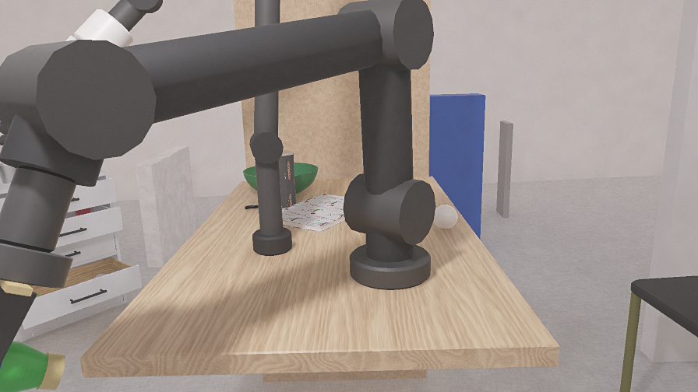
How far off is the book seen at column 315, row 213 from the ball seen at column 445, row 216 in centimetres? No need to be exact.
29 centimeters

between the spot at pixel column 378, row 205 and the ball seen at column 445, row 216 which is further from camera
The ball seen at column 445, row 216

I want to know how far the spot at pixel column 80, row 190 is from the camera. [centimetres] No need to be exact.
222 centimeters

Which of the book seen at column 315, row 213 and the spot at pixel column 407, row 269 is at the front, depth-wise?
The spot at pixel column 407, row 269

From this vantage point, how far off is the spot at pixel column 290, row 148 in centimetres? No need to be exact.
166 centimeters

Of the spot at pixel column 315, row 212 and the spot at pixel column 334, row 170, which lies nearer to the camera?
The spot at pixel column 315, row 212

